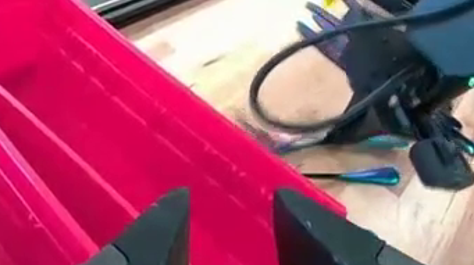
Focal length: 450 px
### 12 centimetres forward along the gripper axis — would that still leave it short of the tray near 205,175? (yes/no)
Yes.

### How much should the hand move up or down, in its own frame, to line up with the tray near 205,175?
8.7 centimetres down.

